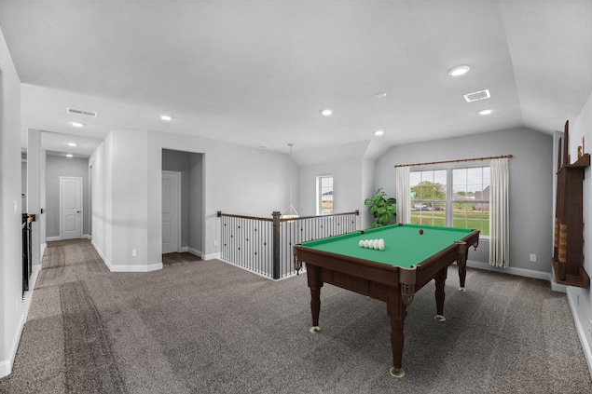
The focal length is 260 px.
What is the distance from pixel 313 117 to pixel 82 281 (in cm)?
451

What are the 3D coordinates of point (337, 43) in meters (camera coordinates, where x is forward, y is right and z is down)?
(2.03, 0.32, -1.22)

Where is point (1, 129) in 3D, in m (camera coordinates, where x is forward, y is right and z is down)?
(1.99, -2.27, -0.52)

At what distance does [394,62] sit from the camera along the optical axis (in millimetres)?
2318

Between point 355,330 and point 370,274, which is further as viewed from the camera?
point 355,330

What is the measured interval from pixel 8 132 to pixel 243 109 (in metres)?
2.35

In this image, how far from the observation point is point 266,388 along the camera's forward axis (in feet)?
6.01

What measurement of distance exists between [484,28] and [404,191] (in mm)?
4304

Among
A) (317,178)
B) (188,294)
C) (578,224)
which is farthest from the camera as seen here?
(317,178)

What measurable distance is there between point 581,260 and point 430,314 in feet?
4.91

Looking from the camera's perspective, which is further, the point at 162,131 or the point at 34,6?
the point at 162,131

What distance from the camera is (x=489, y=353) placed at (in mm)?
2248

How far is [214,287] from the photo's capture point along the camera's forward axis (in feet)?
12.8

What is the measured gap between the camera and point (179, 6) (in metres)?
1.64

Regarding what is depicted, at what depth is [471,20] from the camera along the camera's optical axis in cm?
173

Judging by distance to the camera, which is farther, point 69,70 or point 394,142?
point 394,142

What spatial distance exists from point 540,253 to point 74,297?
718 cm

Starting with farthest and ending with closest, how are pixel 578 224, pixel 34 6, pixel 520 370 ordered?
pixel 578 224 > pixel 520 370 > pixel 34 6

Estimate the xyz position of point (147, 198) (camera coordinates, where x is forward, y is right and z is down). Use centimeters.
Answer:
(484, -278, 3)

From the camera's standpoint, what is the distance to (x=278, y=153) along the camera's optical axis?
710 cm

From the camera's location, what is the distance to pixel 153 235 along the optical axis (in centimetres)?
493

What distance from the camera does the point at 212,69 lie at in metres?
2.49

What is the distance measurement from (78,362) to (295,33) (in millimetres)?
3149
